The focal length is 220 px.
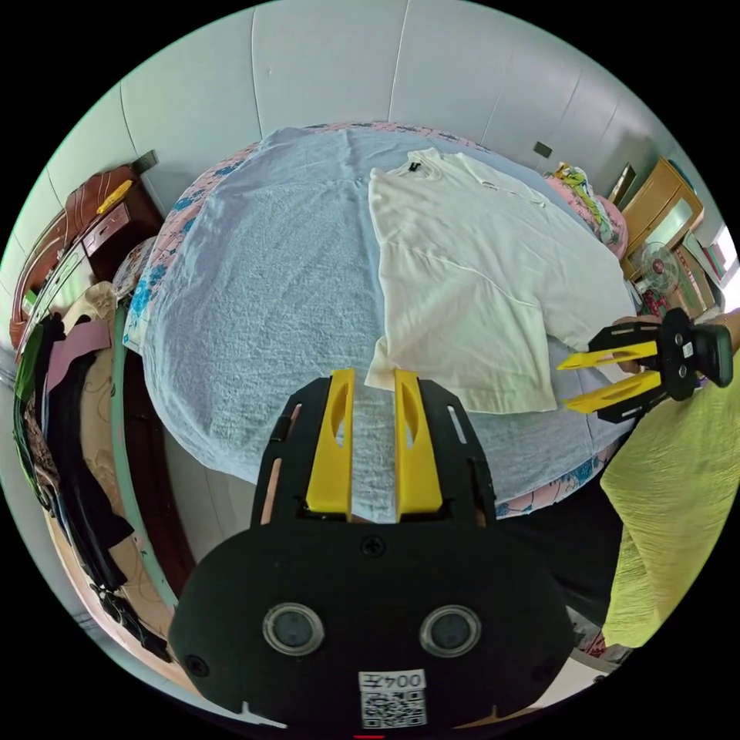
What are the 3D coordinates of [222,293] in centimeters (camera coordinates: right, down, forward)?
(-20.9, -11.6, 25.0)

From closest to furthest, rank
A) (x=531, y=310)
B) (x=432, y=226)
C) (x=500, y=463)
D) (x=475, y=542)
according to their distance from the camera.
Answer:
(x=475, y=542)
(x=500, y=463)
(x=531, y=310)
(x=432, y=226)

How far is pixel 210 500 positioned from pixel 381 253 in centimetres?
146.0

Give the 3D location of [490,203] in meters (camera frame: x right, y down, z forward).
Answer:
(0.294, -0.425, 0.384)

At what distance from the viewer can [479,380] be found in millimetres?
245

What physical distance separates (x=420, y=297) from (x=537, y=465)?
0.877 feet

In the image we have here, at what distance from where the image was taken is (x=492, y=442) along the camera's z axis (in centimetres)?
22.2

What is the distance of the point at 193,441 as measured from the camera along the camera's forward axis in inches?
9.53

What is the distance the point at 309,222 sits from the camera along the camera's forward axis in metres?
0.30

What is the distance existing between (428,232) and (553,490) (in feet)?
1.42

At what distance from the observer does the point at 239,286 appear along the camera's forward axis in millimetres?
256

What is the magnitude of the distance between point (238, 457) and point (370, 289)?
255 mm

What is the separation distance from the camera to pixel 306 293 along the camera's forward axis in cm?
26.2

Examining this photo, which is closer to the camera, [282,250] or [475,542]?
[475,542]

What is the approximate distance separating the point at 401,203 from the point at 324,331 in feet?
1.01

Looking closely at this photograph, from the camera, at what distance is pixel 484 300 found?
282mm

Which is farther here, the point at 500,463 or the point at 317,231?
the point at 317,231

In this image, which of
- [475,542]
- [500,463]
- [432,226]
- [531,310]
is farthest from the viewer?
[432,226]

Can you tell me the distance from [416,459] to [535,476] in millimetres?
251

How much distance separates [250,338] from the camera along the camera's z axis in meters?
0.24

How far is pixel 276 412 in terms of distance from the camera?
216mm

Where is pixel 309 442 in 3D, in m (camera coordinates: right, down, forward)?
(-0.024, 0.025, 0.079)

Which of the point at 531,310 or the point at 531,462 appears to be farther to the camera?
the point at 531,310
